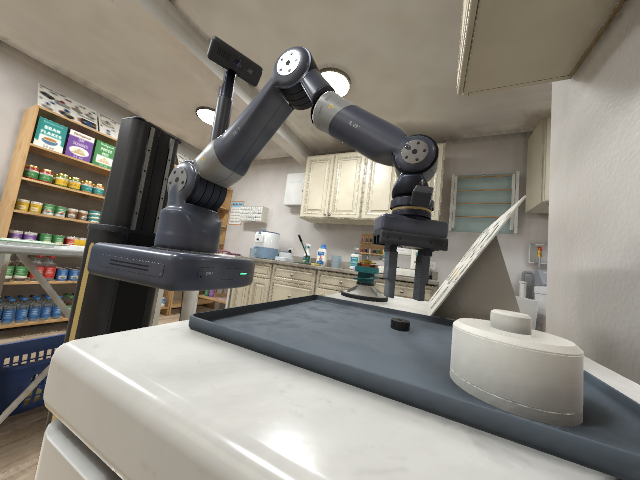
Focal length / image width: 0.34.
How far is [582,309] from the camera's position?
0.62 metres

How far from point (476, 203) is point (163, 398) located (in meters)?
2.91

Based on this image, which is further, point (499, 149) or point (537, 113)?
point (499, 149)

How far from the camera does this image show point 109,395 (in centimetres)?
15.7

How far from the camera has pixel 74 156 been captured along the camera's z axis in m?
2.27

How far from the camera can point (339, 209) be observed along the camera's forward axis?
2.77 meters

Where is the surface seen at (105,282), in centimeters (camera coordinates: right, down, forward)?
(-54.0, 10.7, 59.5)

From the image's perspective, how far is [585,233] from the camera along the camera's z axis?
628 mm

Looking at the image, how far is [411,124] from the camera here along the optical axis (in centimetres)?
248.8

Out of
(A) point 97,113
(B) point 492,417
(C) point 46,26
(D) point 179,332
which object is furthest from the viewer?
(A) point 97,113

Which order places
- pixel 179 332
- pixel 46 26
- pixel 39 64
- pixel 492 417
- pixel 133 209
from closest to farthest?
1. pixel 492 417
2. pixel 179 332
3. pixel 133 209
4. pixel 46 26
5. pixel 39 64

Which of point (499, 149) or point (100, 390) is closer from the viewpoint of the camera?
point (100, 390)

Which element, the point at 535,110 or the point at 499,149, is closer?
the point at 535,110

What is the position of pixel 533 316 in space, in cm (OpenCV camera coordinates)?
(154.5, 55.4, 171.0)

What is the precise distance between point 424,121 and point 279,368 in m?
2.80

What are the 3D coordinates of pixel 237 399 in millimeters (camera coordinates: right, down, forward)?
(-53, 102, 151)

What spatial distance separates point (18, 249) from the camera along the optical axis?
805 millimetres

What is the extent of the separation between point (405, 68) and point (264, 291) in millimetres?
2490

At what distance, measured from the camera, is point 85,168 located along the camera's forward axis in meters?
2.51

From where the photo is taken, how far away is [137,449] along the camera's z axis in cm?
13.7

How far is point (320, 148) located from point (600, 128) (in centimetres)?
290.8

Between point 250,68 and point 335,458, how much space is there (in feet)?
3.35

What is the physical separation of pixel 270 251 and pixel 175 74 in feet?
6.59
